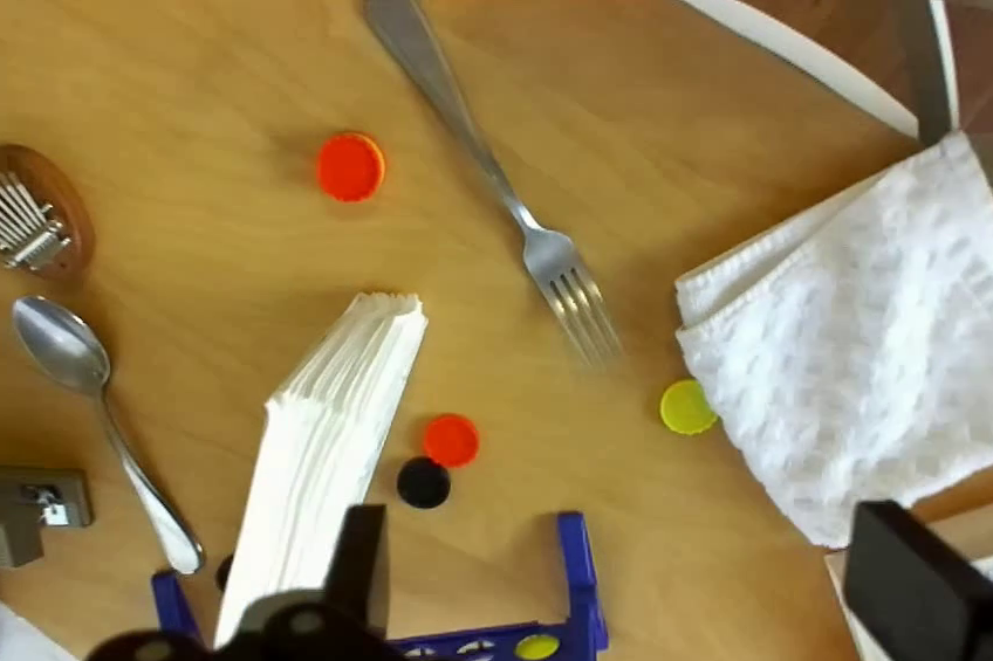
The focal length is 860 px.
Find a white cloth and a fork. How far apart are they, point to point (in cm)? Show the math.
White cloth: pixel (881, 364), depth ~ 41.6 cm
Fork: pixel (574, 302), depth ~ 45.4 cm
Offset across the image ~ 14.8 cm
Depth offset = 45.4 - 41.6 = 3.8 cm
Distance = sqrt(offset across the image**2 + depth offset**2) = sqrt(14.8**2 + 3.8**2) = 15.3 cm
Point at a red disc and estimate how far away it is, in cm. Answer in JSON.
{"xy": [449, 431], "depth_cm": 49.3}
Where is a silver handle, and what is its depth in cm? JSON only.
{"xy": [427, 62], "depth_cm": 41.3}
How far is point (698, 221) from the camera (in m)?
0.431
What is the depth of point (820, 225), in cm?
41.1
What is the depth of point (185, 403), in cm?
50.9
